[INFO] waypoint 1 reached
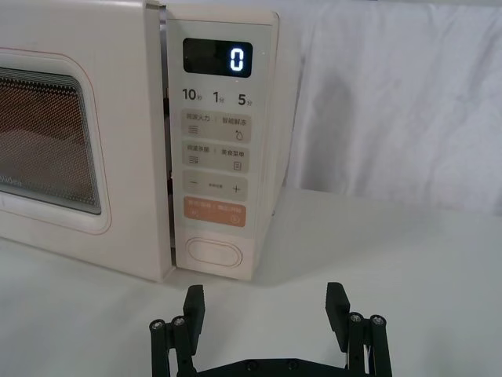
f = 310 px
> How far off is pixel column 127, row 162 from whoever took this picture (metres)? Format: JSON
{"estimate_m": 0.266}
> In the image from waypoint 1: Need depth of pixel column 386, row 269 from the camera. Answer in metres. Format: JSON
{"estimate_m": 0.370}
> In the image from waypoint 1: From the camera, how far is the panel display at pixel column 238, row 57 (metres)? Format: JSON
{"estimate_m": 0.223}
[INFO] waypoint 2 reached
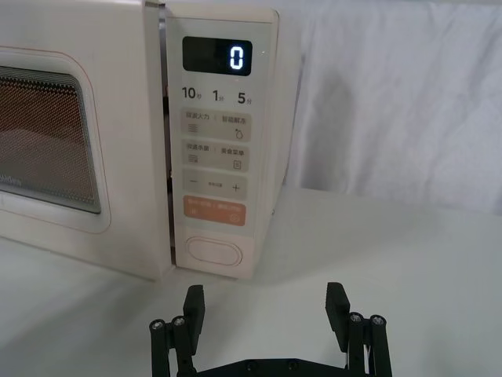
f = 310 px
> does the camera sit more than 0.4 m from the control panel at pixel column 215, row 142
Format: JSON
{"estimate": false}
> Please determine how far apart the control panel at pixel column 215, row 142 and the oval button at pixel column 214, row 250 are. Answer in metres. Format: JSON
{"estimate_m": 0.111}
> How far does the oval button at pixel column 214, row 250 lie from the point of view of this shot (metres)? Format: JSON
{"estimate_m": 0.304}
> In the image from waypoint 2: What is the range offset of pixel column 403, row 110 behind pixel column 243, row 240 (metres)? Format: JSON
{"estimate_m": 0.244}
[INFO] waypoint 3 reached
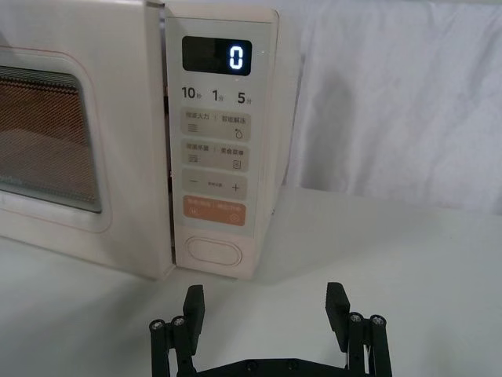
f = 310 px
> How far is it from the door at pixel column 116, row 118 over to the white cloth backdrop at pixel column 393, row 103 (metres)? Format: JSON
{"estimate_m": 0.462}
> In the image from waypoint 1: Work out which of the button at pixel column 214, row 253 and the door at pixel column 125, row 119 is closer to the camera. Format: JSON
{"estimate": "door"}
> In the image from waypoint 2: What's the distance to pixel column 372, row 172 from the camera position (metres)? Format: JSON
{"estimate_m": 0.593}
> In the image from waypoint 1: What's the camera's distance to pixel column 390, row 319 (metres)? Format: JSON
{"estimate_m": 0.300}
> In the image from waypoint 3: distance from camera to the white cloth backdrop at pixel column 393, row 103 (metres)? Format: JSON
{"estimate_m": 0.534}
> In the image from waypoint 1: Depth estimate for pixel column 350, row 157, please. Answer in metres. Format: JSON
{"estimate_m": 0.590}
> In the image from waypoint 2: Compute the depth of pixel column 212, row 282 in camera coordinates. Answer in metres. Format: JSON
{"estimate_m": 0.326}
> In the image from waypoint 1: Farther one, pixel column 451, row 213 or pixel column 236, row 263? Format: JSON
{"estimate": "pixel column 451, row 213"}
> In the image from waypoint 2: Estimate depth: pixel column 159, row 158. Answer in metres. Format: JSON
{"estimate_m": 0.267}
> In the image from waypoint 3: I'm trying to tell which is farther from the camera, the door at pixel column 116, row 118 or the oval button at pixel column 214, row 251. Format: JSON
{"estimate": "oval button"}
